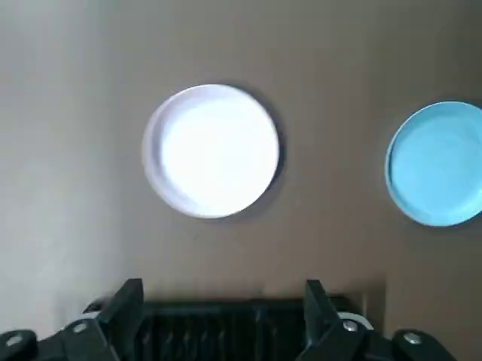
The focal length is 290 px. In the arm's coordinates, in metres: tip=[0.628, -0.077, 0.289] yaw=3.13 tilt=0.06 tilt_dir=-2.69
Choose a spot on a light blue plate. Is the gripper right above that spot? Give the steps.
Light blue plate: at (434, 154)
Going straight down, the gripper lands at: (227, 201)
Gap right in the picture ~ 0.317 m
Gap up in the picture ~ 0.067 m
Picture right, in the arm's axes = (cos(yaw), sin(yaw)) = (cos(3.13), sin(3.13)) = (-1.000, 0.012)
Picture up, in the arm's axes = (-sin(yaw), cos(yaw)) = (-0.012, -1.000)
Move = gap right * picture right + gap up * picture up = 0.317 * (-1.000, 0.012) + 0.067 * (-0.012, -1.000) = (-0.318, -0.063) m
Target = tip + move = (0.628, -0.077) + (-0.318, -0.063) = (0.310, -0.140) m
Distance to move = sqrt((-0.318)**2 + (-0.063)**2) = 0.324 m
Lined up (within 0.02 m)? 0.324 >= 0.02, so no
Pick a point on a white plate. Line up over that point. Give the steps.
White plate: at (212, 144)
Going straight down, the gripper lands at: (227, 201)
Gap right in the picture ~ -0.022 m
Gap up in the picture ~ 0.085 m
Picture right, in the arm's axes = (cos(yaw), sin(yaw)) = (cos(3.13), sin(3.13)) = (-1.000, 0.012)
Picture up, in the arm's axes = (-sin(yaw), cos(yaw)) = (-0.012, -1.000)
Move = gap right * picture right + gap up * picture up = -0.022 * (-1.000, 0.012) + 0.085 * (-0.012, -1.000) = (0.021, -0.085) m
Target = tip + move = (0.628, -0.077) + (0.021, -0.085) = (0.649, -0.162) m
Distance to move = sqrt(0.021**2 + (-0.085)**2) = 0.088 m
Lined up to begin with (within 0.02 m)? 0.088 >= 0.02, so no
